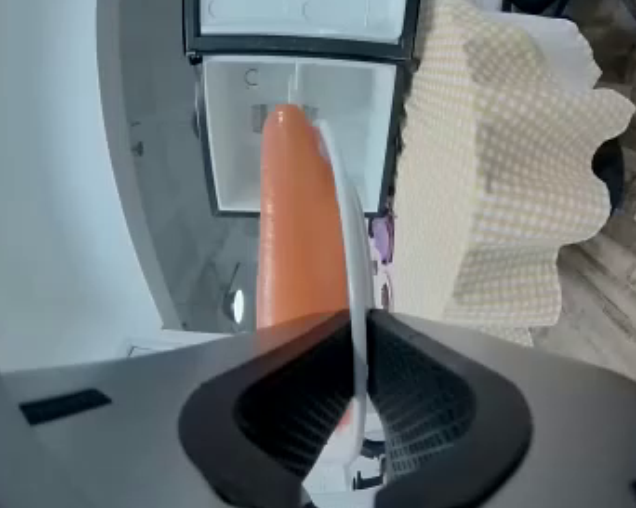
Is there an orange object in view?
Yes, there is.
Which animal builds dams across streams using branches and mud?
The beaver
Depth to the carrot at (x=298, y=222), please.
4.7 inches
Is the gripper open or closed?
Closed on a thin white object
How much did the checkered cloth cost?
The photo can't show what the cloth cost.
